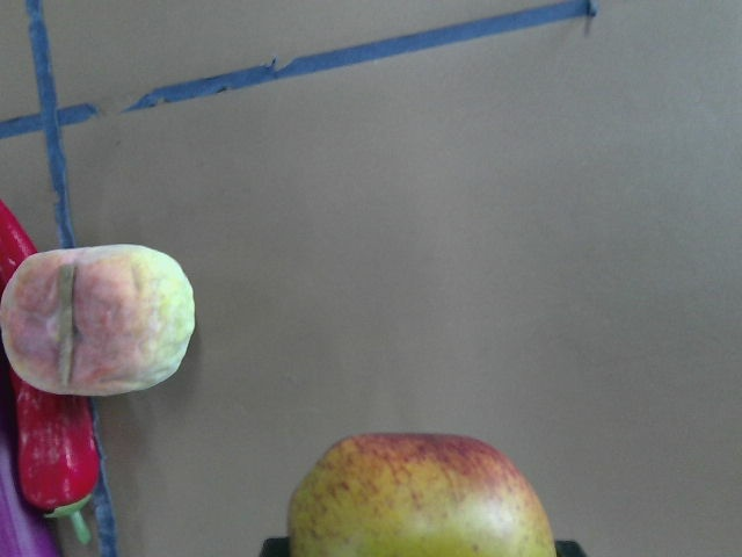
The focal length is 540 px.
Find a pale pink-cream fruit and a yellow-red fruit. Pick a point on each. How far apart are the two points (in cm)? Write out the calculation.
Pale pink-cream fruit: at (99, 319), depth ≈ 22.4 cm
Yellow-red fruit: at (385, 493), depth ≈ 13.3 cm
Difference in the image plane ≈ 12.3 cm
Depth difference = 22.4 - 13.3 = 9.1 cm
Distance = sqrt(difference in the image plane^2 + depth difference^2) = sqrt(12.3^2 + 9.1^2) = 15.3 cm
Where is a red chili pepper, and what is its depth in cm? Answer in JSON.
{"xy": [58, 453], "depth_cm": 25.8}
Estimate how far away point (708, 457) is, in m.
0.277
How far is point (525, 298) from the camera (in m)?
0.286
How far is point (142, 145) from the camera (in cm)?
29.9
